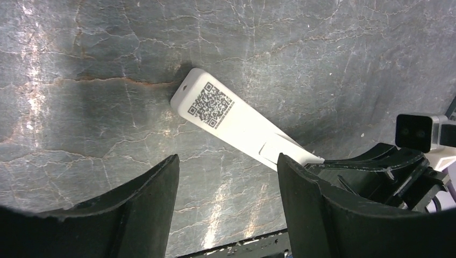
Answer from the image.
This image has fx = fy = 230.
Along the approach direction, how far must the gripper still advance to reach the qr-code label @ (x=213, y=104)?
3.9 cm
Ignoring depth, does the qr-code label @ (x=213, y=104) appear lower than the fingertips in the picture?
No
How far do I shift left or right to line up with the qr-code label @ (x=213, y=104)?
Left 1.1 cm
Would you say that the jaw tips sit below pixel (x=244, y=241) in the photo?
No
